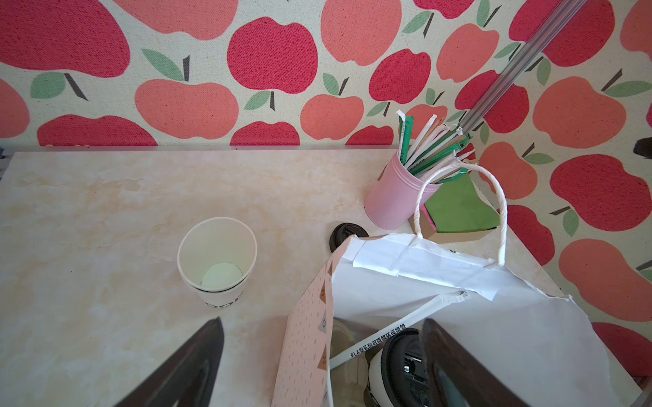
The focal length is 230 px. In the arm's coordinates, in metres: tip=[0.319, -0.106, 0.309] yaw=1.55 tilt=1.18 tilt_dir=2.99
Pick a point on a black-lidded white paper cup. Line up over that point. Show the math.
Black-lidded white paper cup: at (396, 370)
Going straight down, the gripper lands at: (260, 380)
Error right in the image ≈ 0.135 m
Error up in the image ≈ 0.002 m
Image right, in the arm's axes = (cos(yaw), sin(yaw)) = (cos(1.55), sin(1.55)) = (0.021, 1.000)
Image up, in the arm's axes = (-sin(yaw), cos(yaw)) = (-1.000, 0.021)
Move = error right × image right + error up × image up = 0.135 × (0.021, 1.000) + 0.002 × (-1.000, 0.021) = (0.001, 0.135) m
Target = tip + move = (0.319, -0.106) + (0.001, 0.135) = (0.320, 0.029) m
Distance to move = √(0.001² + 0.135²) = 0.135 m
Lined up before the move (within 0.02 m)? 0.135 ≥ 0.02, so no
